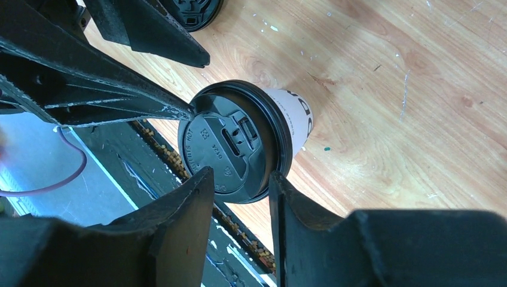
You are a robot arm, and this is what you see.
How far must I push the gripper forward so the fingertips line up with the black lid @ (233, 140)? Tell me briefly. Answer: 2.5 cm in the pointing direction.
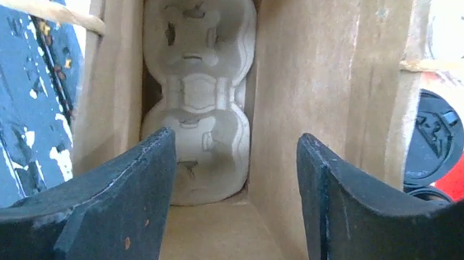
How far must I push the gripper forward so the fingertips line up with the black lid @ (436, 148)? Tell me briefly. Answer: 8.1 cm in the pointing direction.
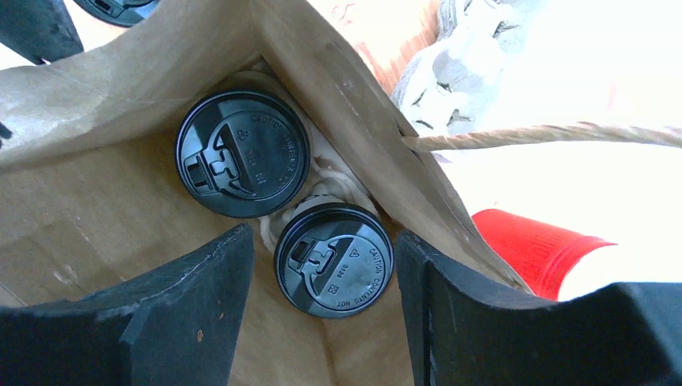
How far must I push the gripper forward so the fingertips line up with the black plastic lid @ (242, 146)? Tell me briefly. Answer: 8.1 cm in the pointing direction.
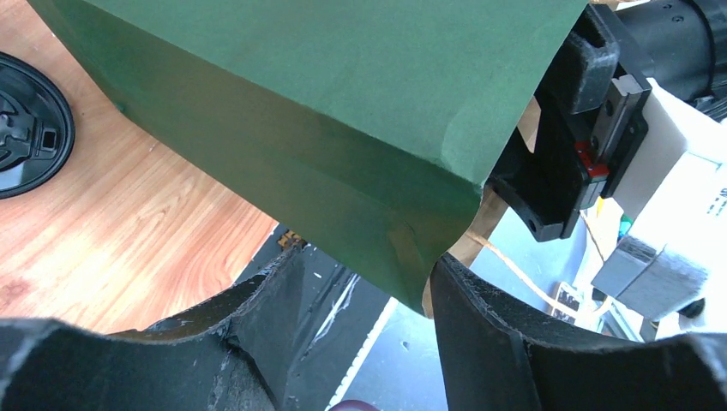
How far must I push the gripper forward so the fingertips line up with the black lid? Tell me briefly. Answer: 11.4 cm in the pointing direction.
